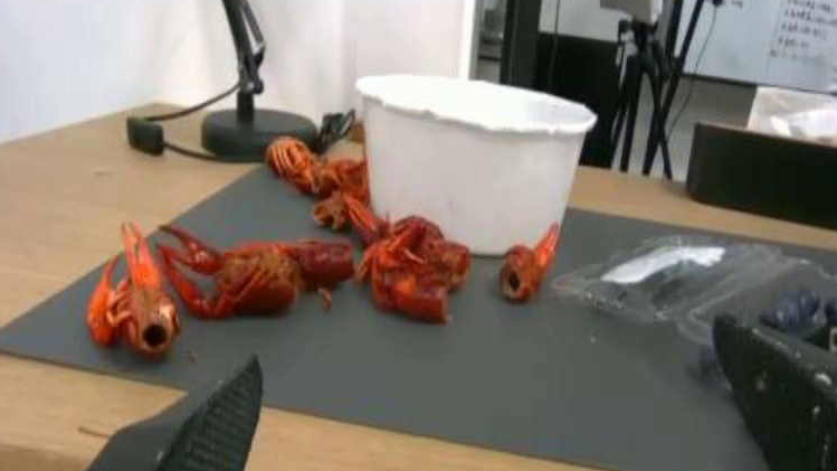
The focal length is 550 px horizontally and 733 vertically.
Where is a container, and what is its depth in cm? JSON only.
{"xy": [478, 158], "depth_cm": 42.9}
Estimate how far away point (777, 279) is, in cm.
40.8
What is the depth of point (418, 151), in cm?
44.3
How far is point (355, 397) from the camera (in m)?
0.290
